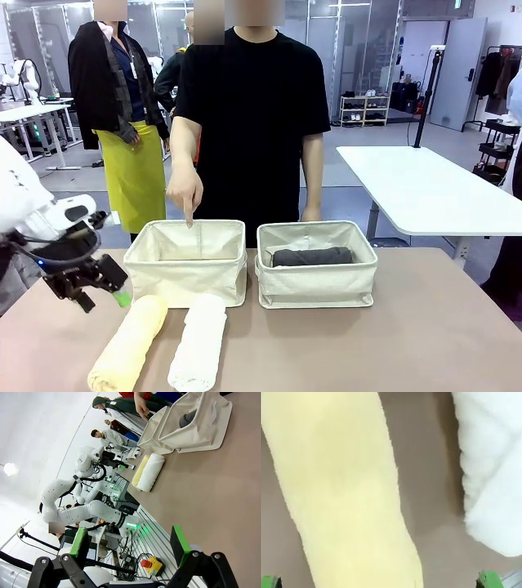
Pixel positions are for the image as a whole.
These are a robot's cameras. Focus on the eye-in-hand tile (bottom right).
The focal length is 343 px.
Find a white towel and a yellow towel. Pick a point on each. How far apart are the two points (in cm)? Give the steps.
White towel: pixel (498, 415), depth ≈ 22.7 cm
Yellow towel: pixel (333, 461), depth ≈ 19.5 cm
Difference in the image plane ≈ 11.6 cm
Depth difference = 22.7 - 19.5 = 3.2 cm
Straight-line distance = sqrt(difference in the image plane^2 + depth difference^2) = sqrt(11.6^2 + 3.2^2) = 12.0 cm
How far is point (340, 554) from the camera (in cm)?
21.2
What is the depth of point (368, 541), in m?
0.211
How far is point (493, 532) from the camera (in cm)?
26.7
